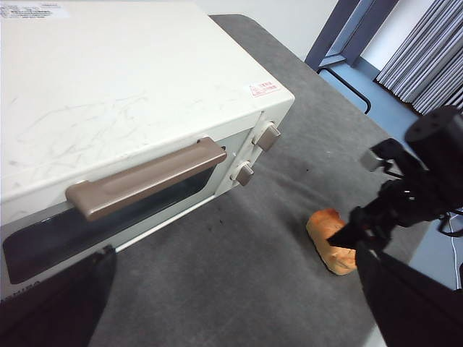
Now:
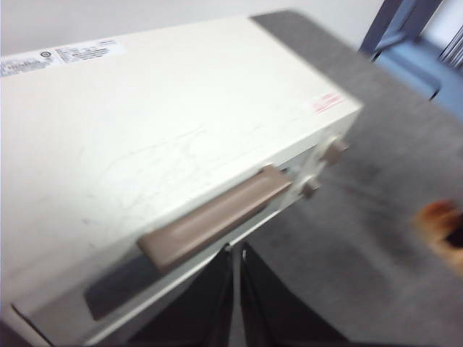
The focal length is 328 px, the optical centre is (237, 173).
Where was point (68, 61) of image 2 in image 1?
[6, 17]
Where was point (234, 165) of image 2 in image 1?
[171, 130]
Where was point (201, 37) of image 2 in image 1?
[149, 13]
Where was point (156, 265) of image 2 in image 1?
[84, 214]
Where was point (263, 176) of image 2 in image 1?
[200, 145]
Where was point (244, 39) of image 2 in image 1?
[192, 23]
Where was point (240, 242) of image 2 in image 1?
[177, 222]
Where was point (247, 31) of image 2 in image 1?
[195, 16]
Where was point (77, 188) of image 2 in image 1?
[5, 132]
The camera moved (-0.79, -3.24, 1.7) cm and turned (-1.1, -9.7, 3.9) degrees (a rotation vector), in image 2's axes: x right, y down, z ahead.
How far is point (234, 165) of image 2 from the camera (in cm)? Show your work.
Same point in image 1: (171, 130)
Lens distortion: small
Corrected for the turn = (171, 130) rotated by (1.1, 9.7, -3.9) degrees = (224, 127)
Parallax in y = 127 - 165 = -38 px
Pixels from centre = 127 - 173 = -46 px
Depth = (focal length × move down - pixels from centre × move ahead) / parallax = (328 × (-3.24) - (-46) × 1.7) / (-38) = (-1062.72 - (-78.2)) / (-38) = -984.52 / (-38) = 25.9 cm
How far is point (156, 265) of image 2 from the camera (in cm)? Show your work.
Same point in image 1: (84, 214)
Lens distortion: small
Corrected for the turn = (84, 214) rotated by (1.1, 9.7, -3.9) degrees = (150, 213)
Parallax in y = 213 - 265 = -52 px
Pixels from centre = 213 - 173 = 40 px
Depth = (focal length × move down - pixels from centre × move ahead) / parallax = (328 × (-3.24) - 40 × 1.7) / (-52) = (-1062.72 - 68) / (-52) = -1130.72 / (-52) = 21.7 cm
